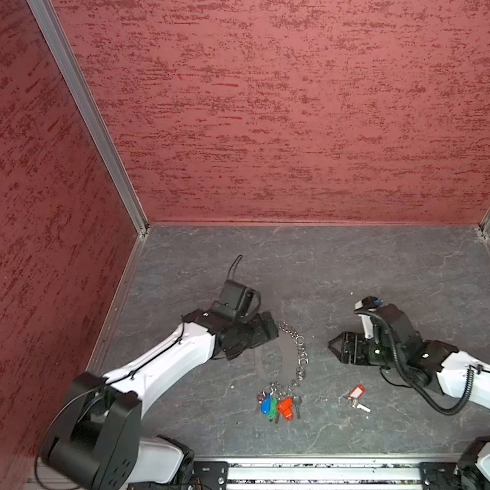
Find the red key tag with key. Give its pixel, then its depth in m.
(358, 392), 0.873 m
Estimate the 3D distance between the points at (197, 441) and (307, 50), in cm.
92.3
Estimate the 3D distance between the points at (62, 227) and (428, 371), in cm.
86.0
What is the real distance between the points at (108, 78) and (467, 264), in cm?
114.1
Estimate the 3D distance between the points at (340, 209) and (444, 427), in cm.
71.0
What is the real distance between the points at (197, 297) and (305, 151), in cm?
52.7
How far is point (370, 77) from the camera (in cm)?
88.5
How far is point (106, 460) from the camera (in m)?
0.415
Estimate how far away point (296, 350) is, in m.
0.945
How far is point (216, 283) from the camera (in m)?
1.083
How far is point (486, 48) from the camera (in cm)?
84.0
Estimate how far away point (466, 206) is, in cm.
121.4
